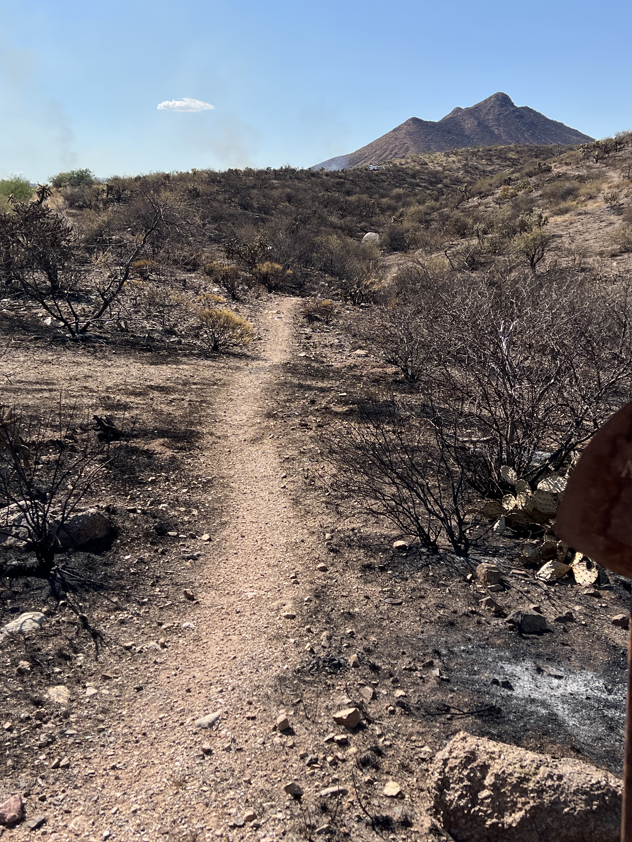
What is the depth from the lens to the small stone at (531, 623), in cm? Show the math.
Opposite edges: (506, 622), (548, 622)
Actual size parallel to the image plane ≈ 25.5 cm
Size in pixels = 548 - 506 = 42 px
Focal length ≈ 690 px
Distance from the camera = focal length * actual size / size in pixels = 690 * 25.5 / 42 = 418.9 cm
